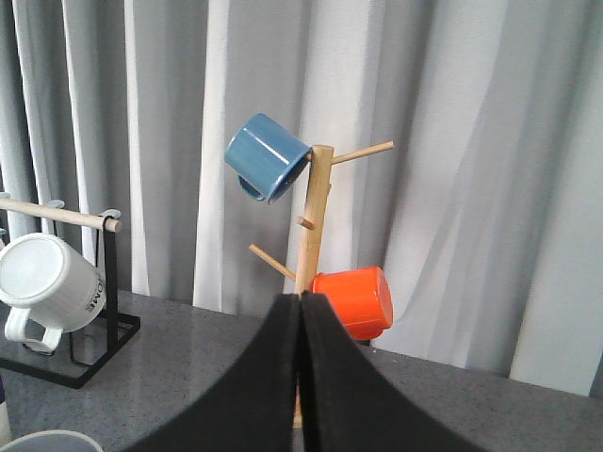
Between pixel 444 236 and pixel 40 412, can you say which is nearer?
pixel 40 412

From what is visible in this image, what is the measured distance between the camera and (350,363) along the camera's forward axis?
0.263ft

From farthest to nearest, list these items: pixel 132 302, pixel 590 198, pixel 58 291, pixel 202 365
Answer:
pixel 132 302 > pixel 202 365 > pixel 590 198 > pixel 58 291

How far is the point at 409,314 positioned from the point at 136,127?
1.460ft

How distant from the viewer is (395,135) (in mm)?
568

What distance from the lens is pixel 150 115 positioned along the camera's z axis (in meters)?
0.635

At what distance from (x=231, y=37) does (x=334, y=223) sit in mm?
257

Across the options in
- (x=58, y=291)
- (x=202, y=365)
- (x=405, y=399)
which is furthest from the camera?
(x=202, y=365)

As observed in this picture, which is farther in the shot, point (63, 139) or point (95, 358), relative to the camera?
point (63, 139)

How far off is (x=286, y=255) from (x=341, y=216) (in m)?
0.113

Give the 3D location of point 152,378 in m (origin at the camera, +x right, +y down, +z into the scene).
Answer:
(-0.169, 0.188, 0.540)

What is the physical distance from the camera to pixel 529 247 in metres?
0.579

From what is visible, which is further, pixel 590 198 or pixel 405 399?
pixel 590 198

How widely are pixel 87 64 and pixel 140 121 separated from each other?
0.108 meters

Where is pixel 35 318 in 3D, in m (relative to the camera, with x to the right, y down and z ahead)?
(-0.269, 0.106, 0.480)

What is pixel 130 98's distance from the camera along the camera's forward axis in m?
0.621

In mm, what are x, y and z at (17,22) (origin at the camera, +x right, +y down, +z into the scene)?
(-374, -257, 622)

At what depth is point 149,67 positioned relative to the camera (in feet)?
2.018

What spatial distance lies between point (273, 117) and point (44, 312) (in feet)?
1.122

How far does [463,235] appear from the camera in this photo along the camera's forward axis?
557mm

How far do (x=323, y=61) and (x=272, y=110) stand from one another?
9.3cm

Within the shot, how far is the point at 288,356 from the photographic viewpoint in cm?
8.3

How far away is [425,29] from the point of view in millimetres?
517
